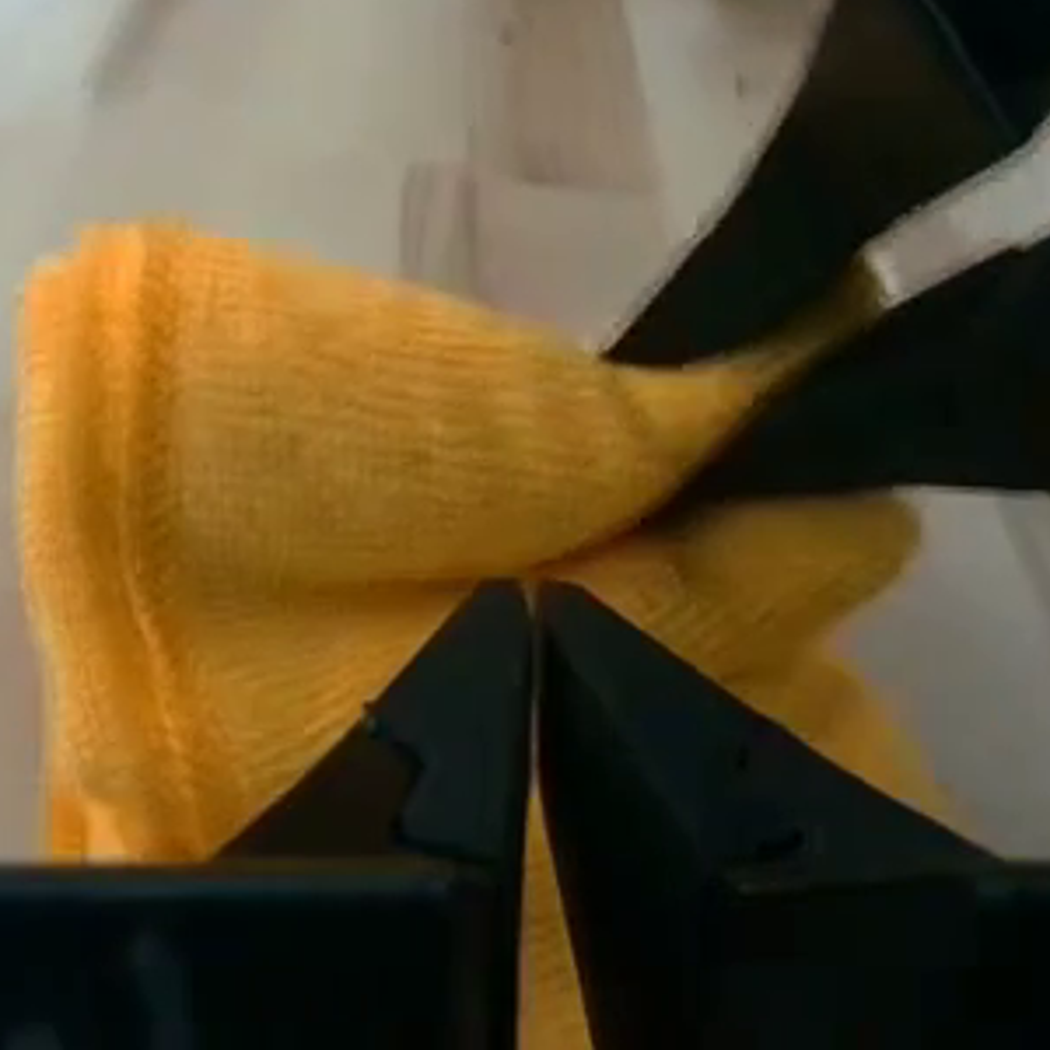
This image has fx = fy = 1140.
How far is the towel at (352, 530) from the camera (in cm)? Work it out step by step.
True span ~ 10.0 cm
Opposite edges: (23, 551), (886, 498)
Span in pixels = sqrt((886 - 23)**2 + (551 - 498)**2) = 865 px
Distance = focal length * true span / span in pixels = 1140 * 10.0 / 865 = 13.2 cm
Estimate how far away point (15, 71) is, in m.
0.274
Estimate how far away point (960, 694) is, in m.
0.163
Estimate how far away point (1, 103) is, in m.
0.263
